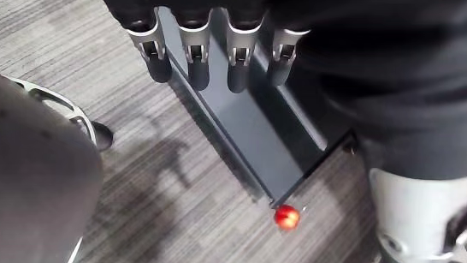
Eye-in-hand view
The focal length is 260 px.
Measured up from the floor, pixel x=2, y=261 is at 44.1 cm.
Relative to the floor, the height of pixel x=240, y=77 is 45.9 cm.
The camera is 60.5 cm above the floor.
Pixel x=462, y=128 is 56.1 cm above the floor.
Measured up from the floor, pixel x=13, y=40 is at 0.0 cm.
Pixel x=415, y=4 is 57.1 cm above the floor.
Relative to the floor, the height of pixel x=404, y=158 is 54.4 cm.
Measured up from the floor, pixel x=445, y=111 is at 56.1 cm.
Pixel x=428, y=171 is 54.7 cm above the floor.
